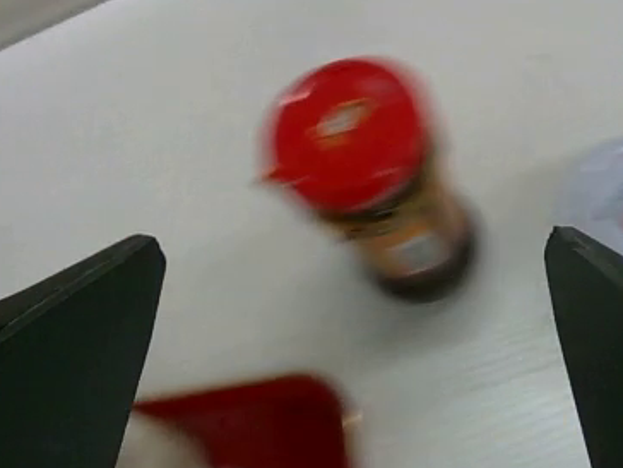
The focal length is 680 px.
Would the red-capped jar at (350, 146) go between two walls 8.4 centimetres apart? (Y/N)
Y
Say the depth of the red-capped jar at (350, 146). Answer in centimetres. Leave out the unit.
24.9
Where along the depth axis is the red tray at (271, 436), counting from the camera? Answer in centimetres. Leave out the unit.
34.0
